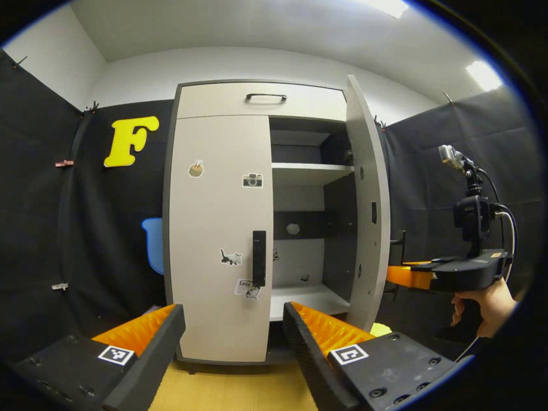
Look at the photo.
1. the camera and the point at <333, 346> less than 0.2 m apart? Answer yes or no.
Yes
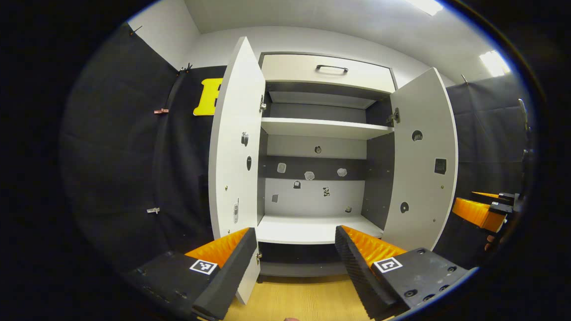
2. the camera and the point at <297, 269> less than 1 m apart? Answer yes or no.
Yes
